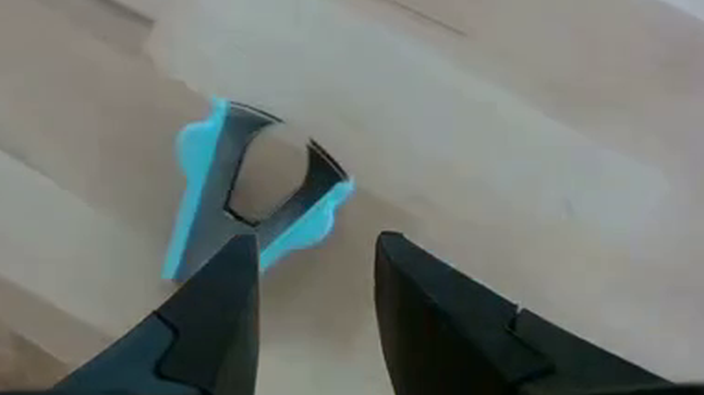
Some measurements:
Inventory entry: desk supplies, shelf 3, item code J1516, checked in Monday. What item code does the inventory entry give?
The item code in the entry is J1516.

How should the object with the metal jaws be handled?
Hold it by its plastic sides and keep clear of the pointed tips of its jaws.

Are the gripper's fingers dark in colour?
Yes, they are.

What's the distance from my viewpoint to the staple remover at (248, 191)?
Roughly 17.3 cm from the viewpoint.

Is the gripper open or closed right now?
The gripper is open, with a gap between its two fingers.

